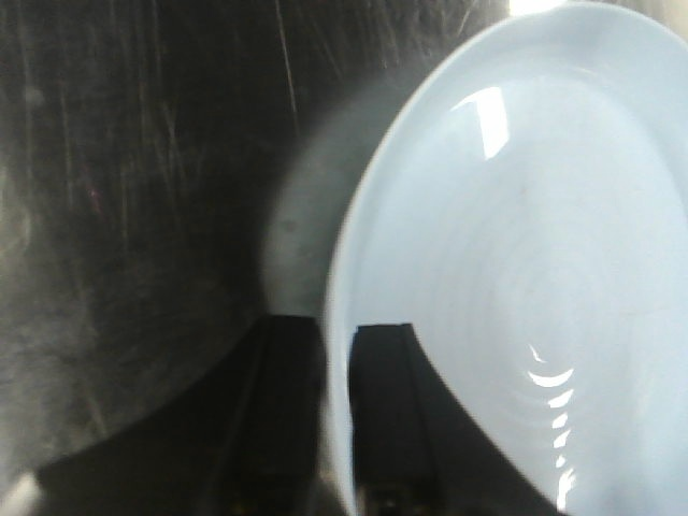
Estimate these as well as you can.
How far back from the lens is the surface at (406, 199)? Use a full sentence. Seen from the camera, the surface at (406, 199) lies at a depth of 15.7 cm.
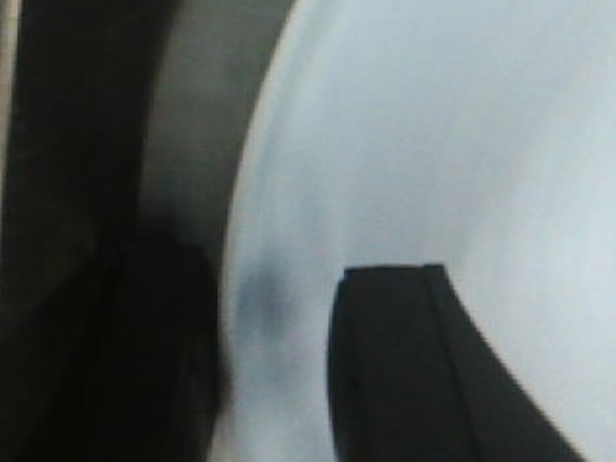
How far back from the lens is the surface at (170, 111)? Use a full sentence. Seen from the camera, the surface at (170, 111) lies at a depth of 11.9 cm.
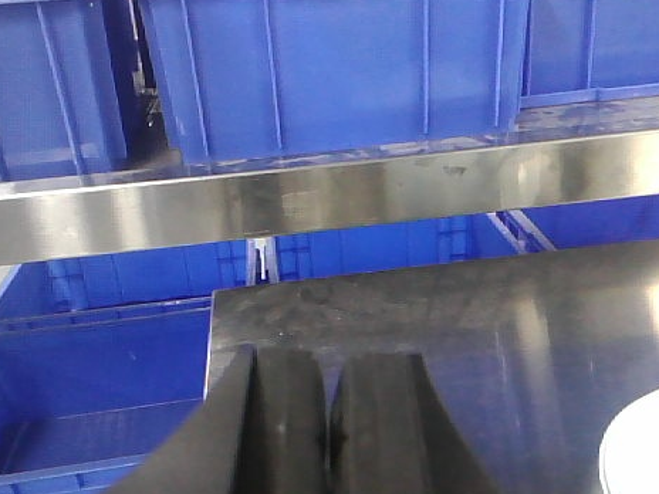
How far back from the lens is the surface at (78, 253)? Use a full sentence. Seen from the camera, the surface at (78, 253) lies at a depth of 58.0 cm.
